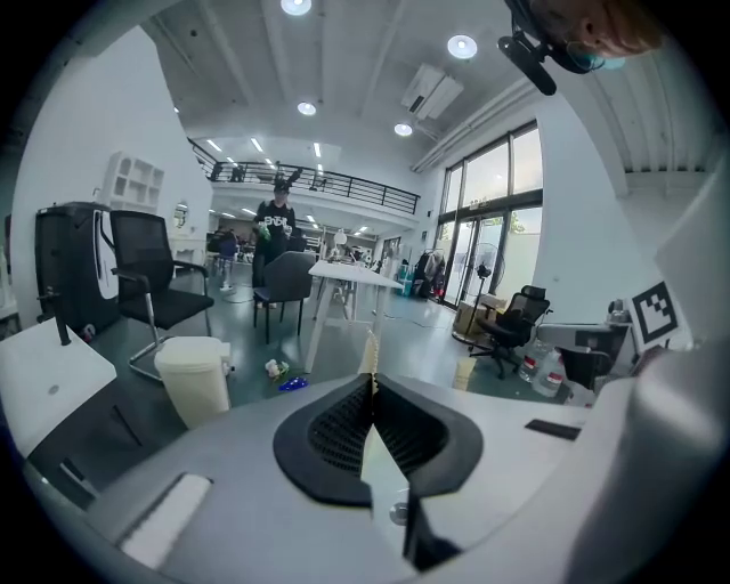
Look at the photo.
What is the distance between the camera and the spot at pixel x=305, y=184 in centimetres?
522 centimeters
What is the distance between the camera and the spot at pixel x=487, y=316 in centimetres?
186 centimeters
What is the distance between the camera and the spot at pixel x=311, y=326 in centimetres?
186 centimeters
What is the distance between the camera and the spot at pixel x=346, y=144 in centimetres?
497 centimeters
